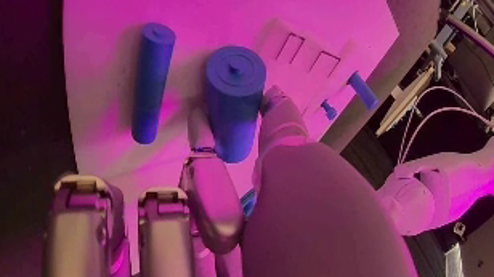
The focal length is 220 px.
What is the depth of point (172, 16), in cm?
8.2
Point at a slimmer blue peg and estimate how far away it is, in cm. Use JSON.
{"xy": [151, 79], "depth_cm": 8.2}
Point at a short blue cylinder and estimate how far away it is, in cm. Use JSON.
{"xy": [236, 100], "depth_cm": 10.5}
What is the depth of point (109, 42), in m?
0.071
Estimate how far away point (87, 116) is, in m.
0.085
